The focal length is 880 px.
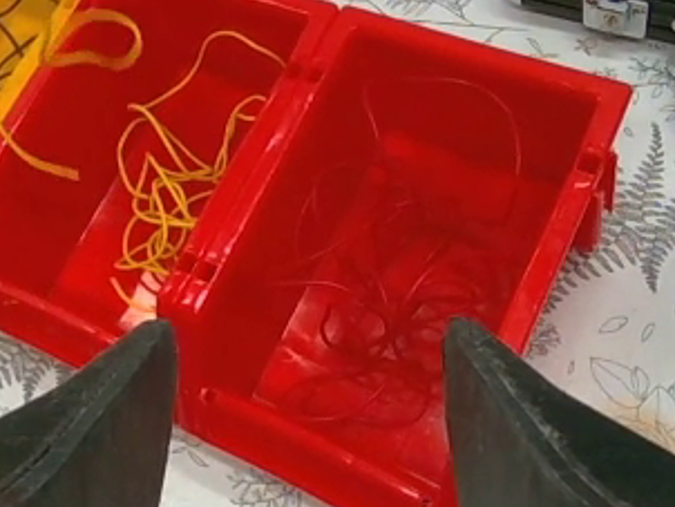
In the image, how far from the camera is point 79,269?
428 millimetres

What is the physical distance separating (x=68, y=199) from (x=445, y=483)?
0.22m

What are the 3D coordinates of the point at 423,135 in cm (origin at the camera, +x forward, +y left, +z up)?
(39.4, -3.8, 5.3)

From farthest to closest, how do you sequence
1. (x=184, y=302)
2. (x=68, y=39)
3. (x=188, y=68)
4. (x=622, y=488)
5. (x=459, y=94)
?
(x=188, y=68), (x=68, y=39), (x=459, y=94), (x=184, y=302), (x=622, y=488)

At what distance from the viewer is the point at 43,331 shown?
37.9 cm

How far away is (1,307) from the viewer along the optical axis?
388 millimetres

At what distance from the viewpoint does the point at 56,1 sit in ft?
1.45

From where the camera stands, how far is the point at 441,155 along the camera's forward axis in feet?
1.31

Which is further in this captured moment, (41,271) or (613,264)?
(41,271)

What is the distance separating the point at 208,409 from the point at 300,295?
0.244ft

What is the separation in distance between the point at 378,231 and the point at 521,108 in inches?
3.56

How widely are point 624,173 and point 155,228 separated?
0.717 feet

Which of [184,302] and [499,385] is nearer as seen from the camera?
[499,385]

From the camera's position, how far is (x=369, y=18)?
34.9cm

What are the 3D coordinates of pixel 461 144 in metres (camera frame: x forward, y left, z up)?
(0.387, -0.054, 0.048)

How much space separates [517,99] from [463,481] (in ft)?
0.77

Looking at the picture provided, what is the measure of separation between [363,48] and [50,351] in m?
0.19

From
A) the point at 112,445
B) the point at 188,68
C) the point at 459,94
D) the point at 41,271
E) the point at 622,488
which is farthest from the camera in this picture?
the point at 188,68

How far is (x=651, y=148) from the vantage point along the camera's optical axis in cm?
38.4

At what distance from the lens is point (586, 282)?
1.215ft

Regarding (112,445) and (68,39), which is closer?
(112,445)

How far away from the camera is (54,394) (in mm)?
106

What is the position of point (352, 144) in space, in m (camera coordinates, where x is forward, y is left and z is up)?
(0.383, -0.006, 0.048)
